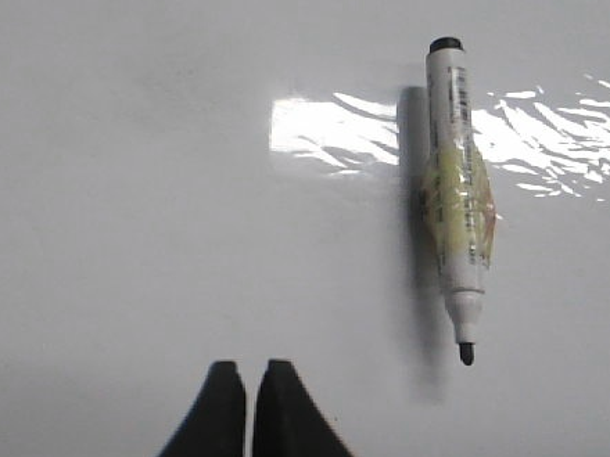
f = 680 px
Out of the point at (581, 121) and the white marker @ (458, 197), closest to the camera is the white marker @ (458, 197).
Seen from the camera, the point at (332, 193) lies at a depth of 11 in.
In camera coordinates, the point at (255, 76) has a depth of 12 in.
A string stretched from the point at (427, 410) to the white marker @ (458, 197) would measure 3 in.
The point at (545, 155) and the point at (427, 410) differ in depth, and the closer of them is the point at (427, 410).
In the real scene, the point at (426, 277) and the point at (332, 193) are separated by 2 in, point to point.
Relative to the camera, the point at (426, 277) sits at a depth of 11 in.
